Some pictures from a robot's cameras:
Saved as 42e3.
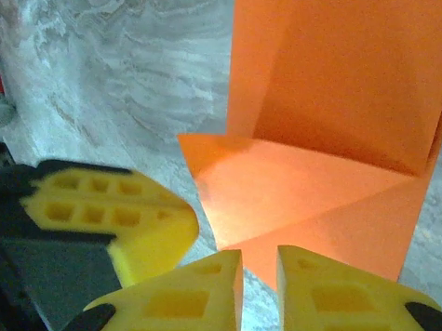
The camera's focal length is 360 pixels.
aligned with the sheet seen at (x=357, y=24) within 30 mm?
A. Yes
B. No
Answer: B
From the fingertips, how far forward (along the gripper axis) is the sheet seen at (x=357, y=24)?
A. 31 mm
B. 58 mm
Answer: B
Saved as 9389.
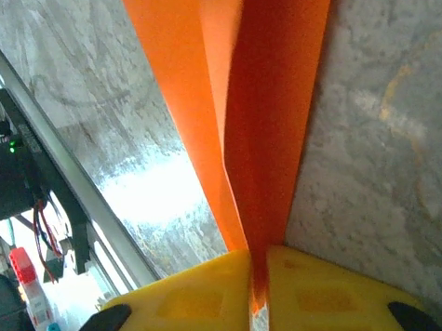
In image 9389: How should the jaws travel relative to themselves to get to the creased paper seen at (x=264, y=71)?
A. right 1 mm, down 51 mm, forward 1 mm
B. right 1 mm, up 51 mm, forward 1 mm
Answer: B
